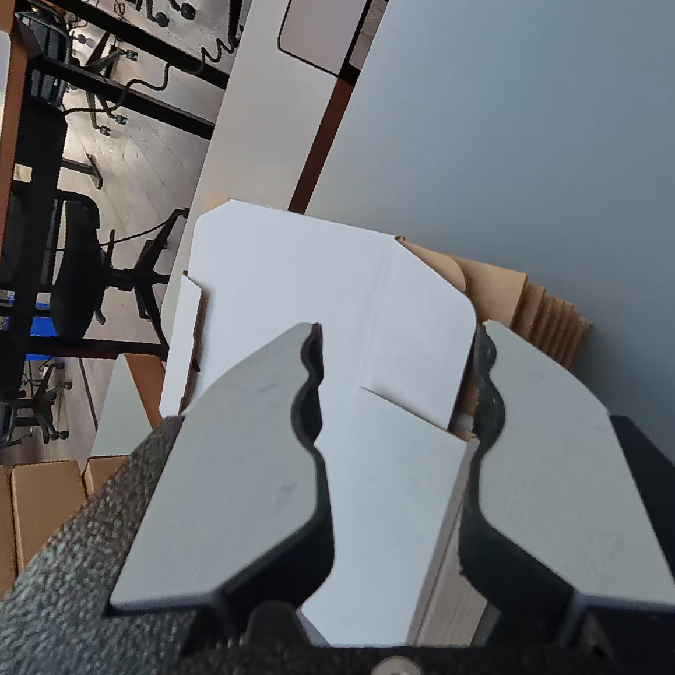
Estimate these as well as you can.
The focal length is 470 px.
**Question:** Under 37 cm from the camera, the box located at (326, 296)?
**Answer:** yes

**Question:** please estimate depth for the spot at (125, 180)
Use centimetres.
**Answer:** approx. 336 cm

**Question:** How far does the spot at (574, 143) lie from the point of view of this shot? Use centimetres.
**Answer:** approx. 17 cm

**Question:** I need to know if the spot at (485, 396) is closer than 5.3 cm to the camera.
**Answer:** no

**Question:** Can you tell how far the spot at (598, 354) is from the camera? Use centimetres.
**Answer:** approx. 15 cm

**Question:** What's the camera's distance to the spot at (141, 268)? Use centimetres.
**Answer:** approx. 233 cm

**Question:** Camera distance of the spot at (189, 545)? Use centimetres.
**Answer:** approx. 7 cm

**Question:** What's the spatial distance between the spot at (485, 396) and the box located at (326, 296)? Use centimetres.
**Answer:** approx. 11 cm

